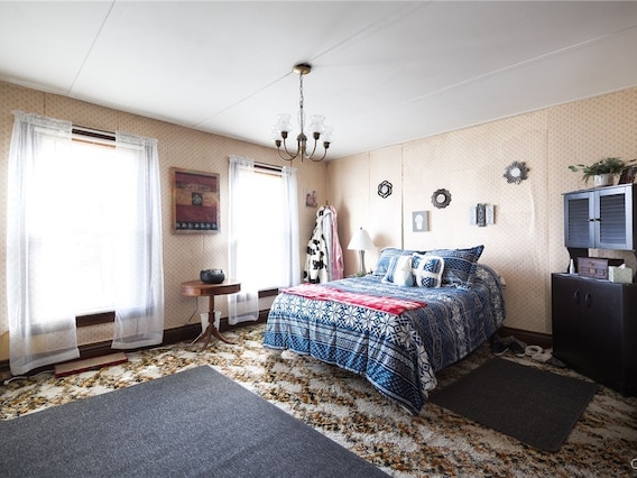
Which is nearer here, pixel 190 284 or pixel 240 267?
pixel 190 284

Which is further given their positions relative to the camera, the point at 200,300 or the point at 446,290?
the point at 200,300

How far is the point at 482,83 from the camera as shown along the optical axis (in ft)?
9.58

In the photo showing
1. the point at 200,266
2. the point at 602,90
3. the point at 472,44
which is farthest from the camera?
the point at 200,266

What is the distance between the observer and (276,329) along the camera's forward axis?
3.28 meters

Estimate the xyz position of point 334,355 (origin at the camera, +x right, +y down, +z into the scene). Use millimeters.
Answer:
(135, 957, 2729)

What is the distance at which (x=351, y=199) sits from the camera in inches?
213

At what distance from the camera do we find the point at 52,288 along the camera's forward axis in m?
3.05

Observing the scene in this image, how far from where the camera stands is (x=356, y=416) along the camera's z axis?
2282 mm

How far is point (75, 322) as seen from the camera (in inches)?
126

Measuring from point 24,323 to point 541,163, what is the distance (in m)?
5.22

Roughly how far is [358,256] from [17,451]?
421cm

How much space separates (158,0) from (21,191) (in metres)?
2.19

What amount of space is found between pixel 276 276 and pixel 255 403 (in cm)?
252

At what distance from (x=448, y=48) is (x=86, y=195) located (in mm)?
3501

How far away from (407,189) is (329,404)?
318 centimetres

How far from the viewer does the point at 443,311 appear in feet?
8.93

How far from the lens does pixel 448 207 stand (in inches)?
168

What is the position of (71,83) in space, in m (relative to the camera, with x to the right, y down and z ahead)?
(-2.16, -1.36, 2.89)

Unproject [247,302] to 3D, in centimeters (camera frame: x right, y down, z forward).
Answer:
(-96, 85, 445)

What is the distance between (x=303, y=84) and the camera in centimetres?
291

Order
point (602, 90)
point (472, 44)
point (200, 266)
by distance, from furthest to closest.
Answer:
point (200, 266), point (602, 90), point (472, 44)

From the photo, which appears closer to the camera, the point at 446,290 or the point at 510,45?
the point at 510,45
